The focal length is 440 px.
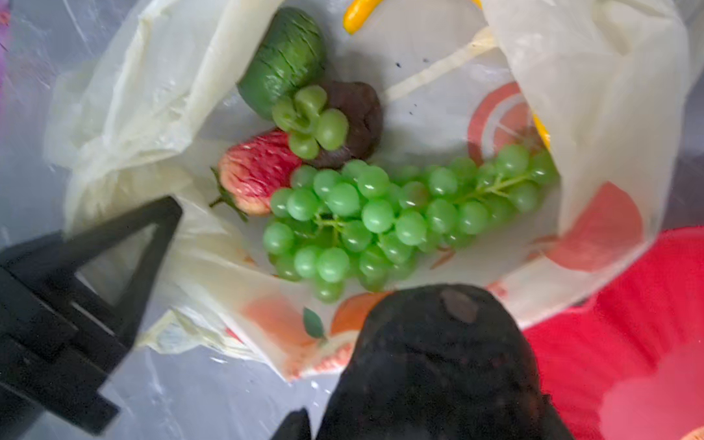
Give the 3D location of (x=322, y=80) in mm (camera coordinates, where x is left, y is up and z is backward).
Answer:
(18, 92, -301)

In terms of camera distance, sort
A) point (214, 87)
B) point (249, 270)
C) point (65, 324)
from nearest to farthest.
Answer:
1. point (65, 324)
2. point (214, 87)
3. point (249, 270)

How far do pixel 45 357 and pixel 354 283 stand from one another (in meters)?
0.146

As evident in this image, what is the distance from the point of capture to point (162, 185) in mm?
286

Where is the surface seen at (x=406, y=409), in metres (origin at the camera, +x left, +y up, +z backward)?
(-0.010, -0.029, -0.075)

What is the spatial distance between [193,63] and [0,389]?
0.545 ft

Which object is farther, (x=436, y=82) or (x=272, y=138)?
(x=272, y=138)

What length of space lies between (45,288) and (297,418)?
0.644 feet

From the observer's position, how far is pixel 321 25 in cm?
32.3

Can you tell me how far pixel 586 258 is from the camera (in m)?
0.170

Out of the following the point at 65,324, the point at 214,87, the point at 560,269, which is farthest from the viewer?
the point at 214,87

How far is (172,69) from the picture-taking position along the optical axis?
0.246 meters

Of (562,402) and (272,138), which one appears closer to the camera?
(562,402)

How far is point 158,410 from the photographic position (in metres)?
0.411

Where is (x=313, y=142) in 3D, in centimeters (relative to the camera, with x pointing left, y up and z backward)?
(2.1, 4.4, -26.2)

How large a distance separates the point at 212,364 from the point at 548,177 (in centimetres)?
29.3

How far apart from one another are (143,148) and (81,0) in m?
0.307

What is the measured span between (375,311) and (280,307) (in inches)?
7.32

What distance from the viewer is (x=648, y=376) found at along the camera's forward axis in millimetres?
225

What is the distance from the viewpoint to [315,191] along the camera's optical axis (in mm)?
270

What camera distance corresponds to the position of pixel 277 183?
29.5 cm

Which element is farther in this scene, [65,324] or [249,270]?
[249,270]

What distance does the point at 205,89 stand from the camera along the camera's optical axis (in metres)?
0.254
